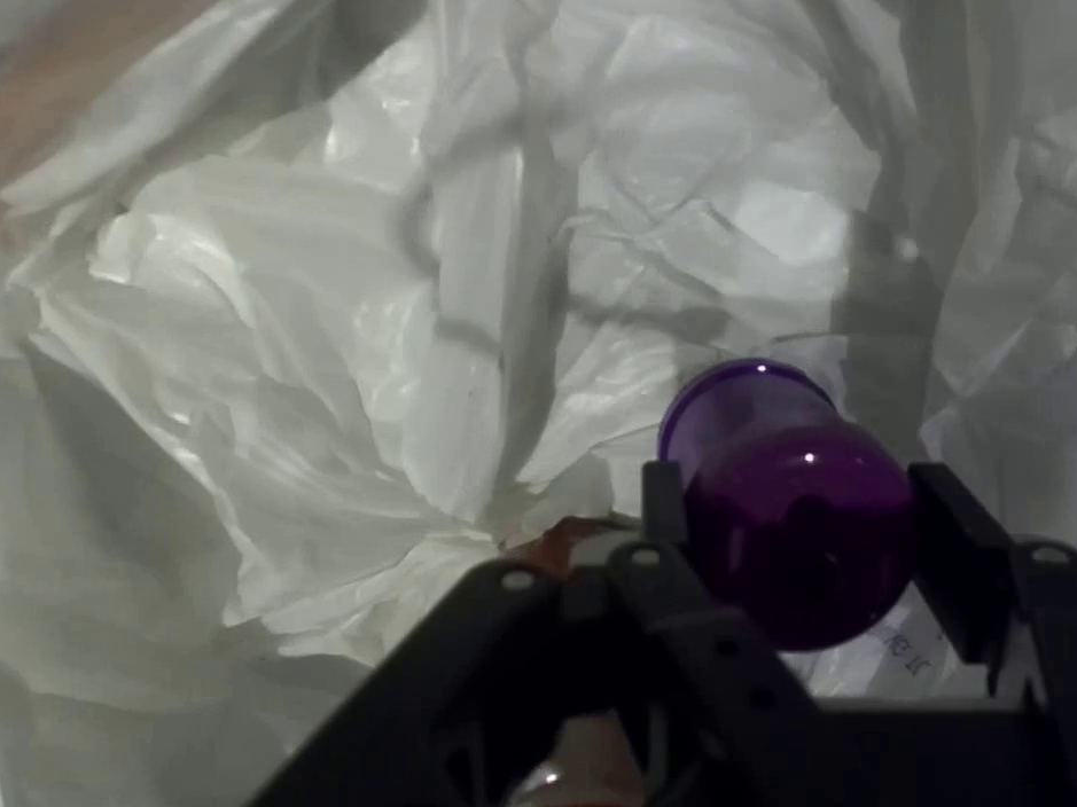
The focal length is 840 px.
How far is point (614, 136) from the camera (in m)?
0.180
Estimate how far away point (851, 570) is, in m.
0.152
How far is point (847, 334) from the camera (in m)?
0.203
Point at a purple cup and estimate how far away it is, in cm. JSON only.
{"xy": [803, 525], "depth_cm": 15.0}
